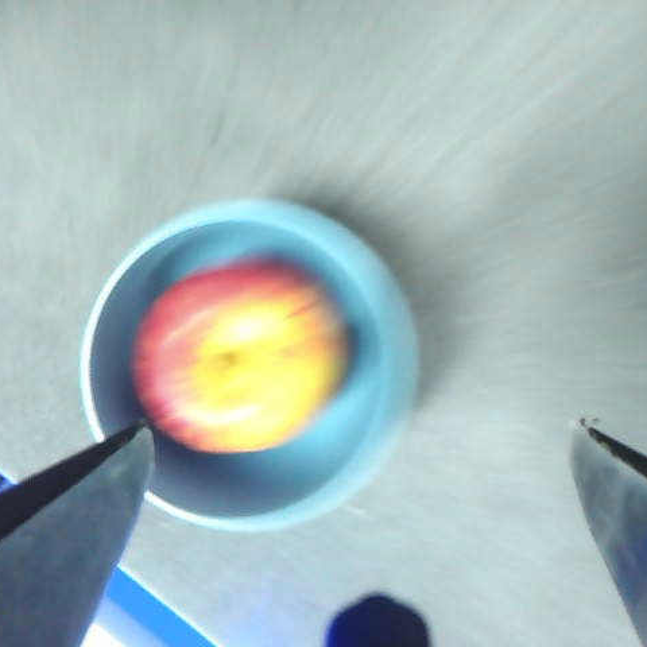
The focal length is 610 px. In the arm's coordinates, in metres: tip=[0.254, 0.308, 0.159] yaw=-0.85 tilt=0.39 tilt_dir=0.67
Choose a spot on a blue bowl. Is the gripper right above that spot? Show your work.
Blue bowl: pixel (287, 484)
Spot straight below the gripper: (360, 386)
Offset right in the picture ≈ -0.029 m
Offset up in the picture ≈ -0.038 m
Picture right, in the arm's axes = (cos(yaw), sin(yaw)) = (cos(-0.85), sin(-0.85)) = (0.660, -0.751)
Picture up, in the arm's axes = (-sin(yaw), cos(yaw)) = (0.751, 0.660)
Move = offset right * picture right + offset up * picture up = -0.029 * (0.660, -0.751) + (-0.038) * (0.751, 0.660) = (-0.048, -0.003) m
New position = tip + move = (0.254, 0.308) + (-0.048, -0.003) = (0.206, 0.305) m
Length of the move = sqrt((-0.048)^2 + (-0.003)^2) = 0.048 m
Lined up (within 0.02 m)? 0.048 >= 0.02, so no
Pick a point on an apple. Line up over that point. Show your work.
Apple: pixel (240, 349)
Spot straight below the gripper: (360, 386)
Offset right in the picture ≈ -0.044 m
Offset up in the picture ≈ 0.017 m
Picture right, in the arm's axes = (cos(yaw), sin(yaw)) = (cos(-0.85), sin(-0.85)) = (0.660, -0.751)
Picture up, in the arm's axes = (-sin(yaw), cos(yaw)) = (0.751, 0.660)
Move = offset right * picture right + offset up * picture up = -0.044 * (0.660, -0.751) + 0.017 * (0.751, 0.660) = (-0.016, 0.044) m
New position = tip + move = (0.254, 0.308) + (-0.016, 0.044) = (0.238, 0.352) m
Length of the move = sqrt((-0.016)^2 + 0.044^2) = 0.047 m
Lined up before the move (within 0.02 m)? 0.047 >= 0.02, so no
